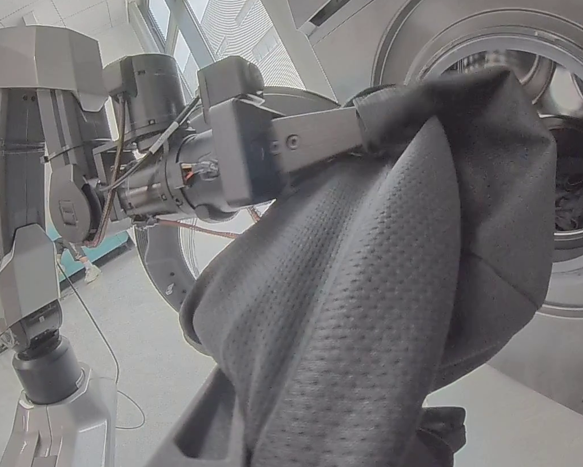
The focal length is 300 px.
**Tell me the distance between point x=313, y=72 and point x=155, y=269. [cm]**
99.4 centimetres.

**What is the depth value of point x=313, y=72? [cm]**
109.0 centimetres.

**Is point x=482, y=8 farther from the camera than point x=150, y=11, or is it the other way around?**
Point x=150, y=11.

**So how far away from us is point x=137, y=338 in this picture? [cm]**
133.2 centimetres.

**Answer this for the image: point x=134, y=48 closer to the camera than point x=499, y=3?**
No.

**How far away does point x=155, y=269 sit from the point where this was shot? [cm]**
47.4 centimetres.

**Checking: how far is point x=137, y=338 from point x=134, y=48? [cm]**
382.6 centimetres.

